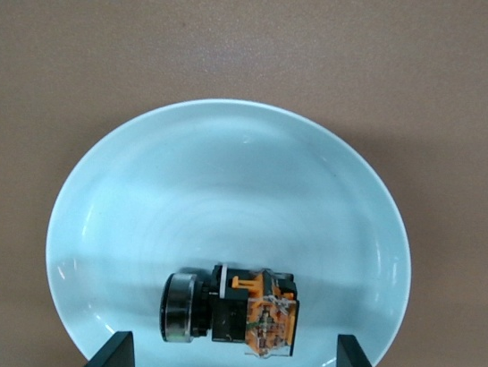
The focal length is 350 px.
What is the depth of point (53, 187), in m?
0.183
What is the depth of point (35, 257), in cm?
19.6
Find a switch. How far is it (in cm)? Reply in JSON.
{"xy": [233, 308], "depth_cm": 16.5}
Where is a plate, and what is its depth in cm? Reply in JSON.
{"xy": [223, 170], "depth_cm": 17.5}
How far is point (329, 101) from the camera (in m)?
0.165
